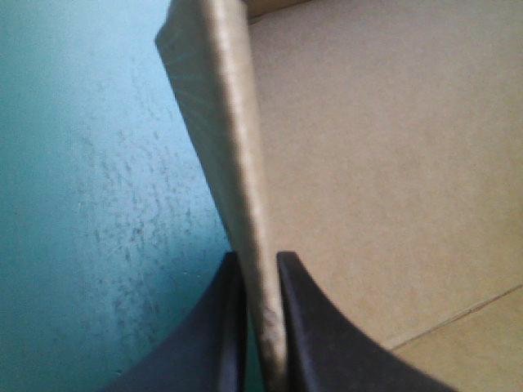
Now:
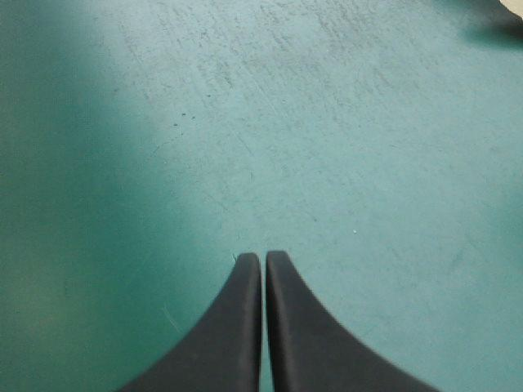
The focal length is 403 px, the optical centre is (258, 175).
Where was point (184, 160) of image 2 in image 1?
out of view
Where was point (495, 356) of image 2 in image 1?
out of view
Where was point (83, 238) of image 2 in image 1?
out of view
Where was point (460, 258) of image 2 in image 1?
out of view
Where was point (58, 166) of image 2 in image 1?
out of view
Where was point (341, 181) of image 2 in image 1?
out of view
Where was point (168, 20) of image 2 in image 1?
[79, 186]
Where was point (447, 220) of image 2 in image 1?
out of view
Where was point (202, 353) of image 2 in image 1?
on the gripper
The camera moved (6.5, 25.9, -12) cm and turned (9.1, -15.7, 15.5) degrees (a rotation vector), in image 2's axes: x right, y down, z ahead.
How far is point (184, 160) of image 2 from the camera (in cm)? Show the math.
Match in image 1: out of view, so can't triangulate
Depth by eye ≈ 33.5 cm
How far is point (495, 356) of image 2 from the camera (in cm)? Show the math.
Match in image 1: out of view, so can't triangulate
Depth by eye ≈ 23.1 cm
